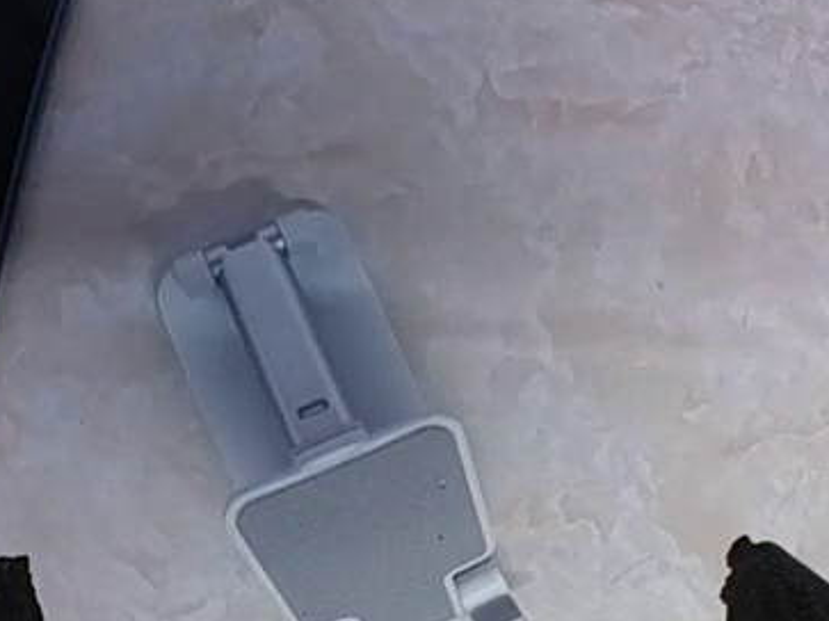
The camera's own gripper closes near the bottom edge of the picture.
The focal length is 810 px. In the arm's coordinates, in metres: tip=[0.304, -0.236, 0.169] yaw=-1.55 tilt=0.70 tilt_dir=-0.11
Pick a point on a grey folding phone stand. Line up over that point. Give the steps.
Grey folding phone stand: at (355, 514)
Spot straight below the gripper: (338, 505)
Offset right in the picture ≈ 0.004 m
Offset up in the picture ≈ -0.003 m
Picture right, in the arm's axes = (cos(yaw), sin(yaw)) = (cos(-1.55), sin(-1.55)) = (0.021, -1.000)
Picture up, in the arm's axes = (-sin(yaw), cos(yaw)) = (1.000, 0.021)
Move = offset right × picture right + offset up × picture up = 0.004 × (0.021, -1.000) + (-0.003) × (1.000, 0.021) = (-0.003, -0.004) m
Goal = tip + move = (0.304, -0.236) + (-0.003, -0.004) = (0.301, -0.240) m
Distance to move = √((-0.003)² + (-0.004)²) = 0.005 m
Already lined up (within 0.02 m)? 0.005 < 0.02, so yes
